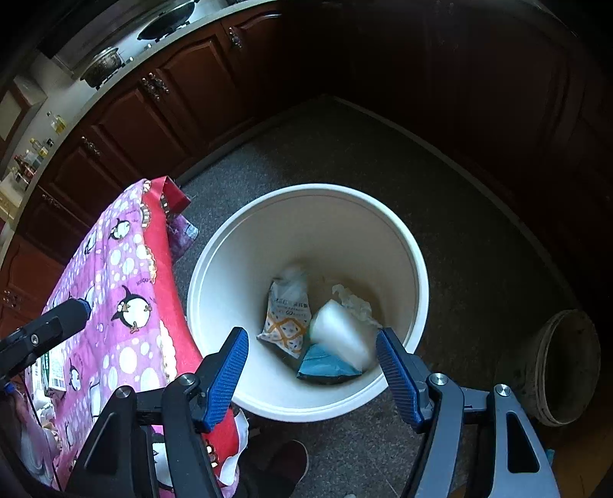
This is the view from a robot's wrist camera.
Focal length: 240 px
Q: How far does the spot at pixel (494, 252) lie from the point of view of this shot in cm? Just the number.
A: 59.7
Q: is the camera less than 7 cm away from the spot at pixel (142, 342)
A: No.
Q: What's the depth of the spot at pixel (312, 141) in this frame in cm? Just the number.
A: 102.5
